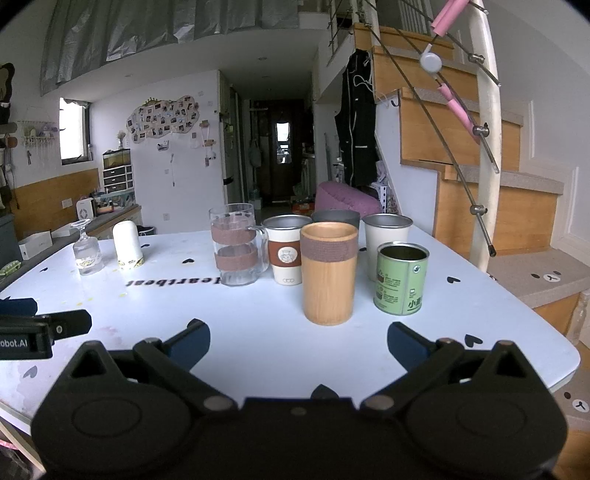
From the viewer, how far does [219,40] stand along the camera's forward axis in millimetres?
1586

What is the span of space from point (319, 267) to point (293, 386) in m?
0.131

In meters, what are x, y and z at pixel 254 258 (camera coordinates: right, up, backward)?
(-0.074, -0.006, -0.434)

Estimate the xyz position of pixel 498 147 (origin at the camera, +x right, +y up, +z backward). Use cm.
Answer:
(38.4, 20.8, -40.0)

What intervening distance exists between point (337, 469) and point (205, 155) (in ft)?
9.874

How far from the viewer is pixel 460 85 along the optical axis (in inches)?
33.38

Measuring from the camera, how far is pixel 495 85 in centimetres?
35.2

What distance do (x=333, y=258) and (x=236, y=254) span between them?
0.180 metres

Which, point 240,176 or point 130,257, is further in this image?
point 240,176

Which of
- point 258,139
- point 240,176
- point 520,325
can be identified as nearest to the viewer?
point 520,325

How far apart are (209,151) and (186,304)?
104.64 inches

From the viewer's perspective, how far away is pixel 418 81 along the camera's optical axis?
2.775ft

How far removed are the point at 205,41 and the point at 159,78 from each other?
1005 mm

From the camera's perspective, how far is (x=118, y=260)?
1.664ft

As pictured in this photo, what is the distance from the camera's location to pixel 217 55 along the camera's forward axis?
75.31 inches

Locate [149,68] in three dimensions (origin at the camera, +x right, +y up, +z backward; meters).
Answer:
(-1.417, 1.748, -1.832)

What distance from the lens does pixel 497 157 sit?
0.406 meters

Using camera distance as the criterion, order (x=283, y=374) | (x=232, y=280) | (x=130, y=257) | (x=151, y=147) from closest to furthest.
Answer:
(x=283, y=374), (x=232, y=280), (x=130, y=257), (x=151, y=147)

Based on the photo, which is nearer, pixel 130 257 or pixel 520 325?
pixel 520 325

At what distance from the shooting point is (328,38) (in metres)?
1.528

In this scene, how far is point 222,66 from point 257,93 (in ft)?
4.530

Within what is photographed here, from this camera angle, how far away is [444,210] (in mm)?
596

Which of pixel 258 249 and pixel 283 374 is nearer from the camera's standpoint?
pixel 283 374
